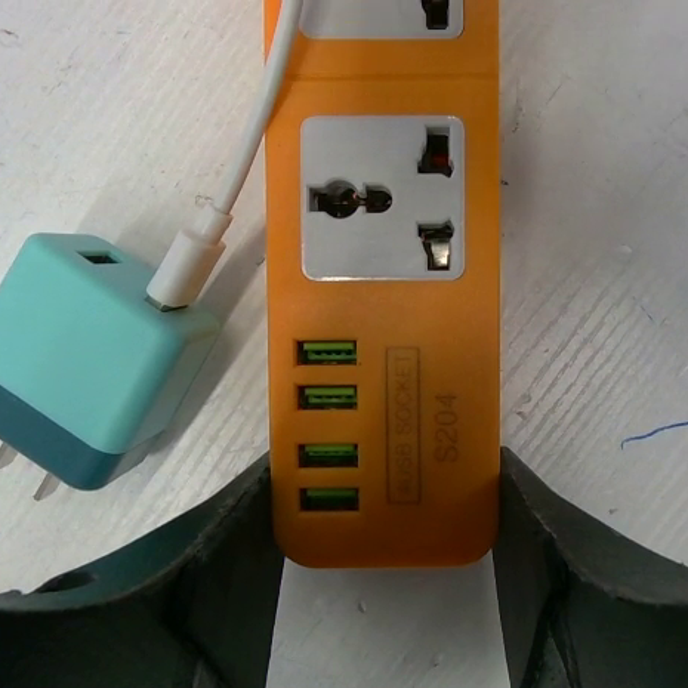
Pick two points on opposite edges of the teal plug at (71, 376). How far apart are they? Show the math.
Real size ≈ 5.0 cm
Edges: (27, 455), (138, 260)
Size in pixels = √((138 − 27)² + (455 − 260)²) = 224 px
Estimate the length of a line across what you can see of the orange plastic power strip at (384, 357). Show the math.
Real size ≈ 10.8 cm
Edges: (382, 41), (386, 566)
Size in pixels = √((386 − 382)² + (566 − 41)²) = 525 px
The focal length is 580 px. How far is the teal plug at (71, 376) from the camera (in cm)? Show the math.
Depth = focal length × real size / size in pixels = 580 × 5.0 / 224 = 12.9 cm
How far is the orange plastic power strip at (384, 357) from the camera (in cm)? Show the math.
Depth = focal length × real size / size in pixels = 580 × 10.8 / 525 = 11.9 cm
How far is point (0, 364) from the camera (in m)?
0.120
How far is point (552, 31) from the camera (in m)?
0.147
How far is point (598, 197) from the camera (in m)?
0.149
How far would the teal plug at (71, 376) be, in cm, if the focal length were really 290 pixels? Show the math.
Depth = focal length × real size / size in pixels = 290 × 5.0 / 224 = 6.5 cm
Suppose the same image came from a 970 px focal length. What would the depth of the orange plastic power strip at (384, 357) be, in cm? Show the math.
Depth = focal length × real size / size in pixels = 970 × 10.8 / 525 = 20.0 cm
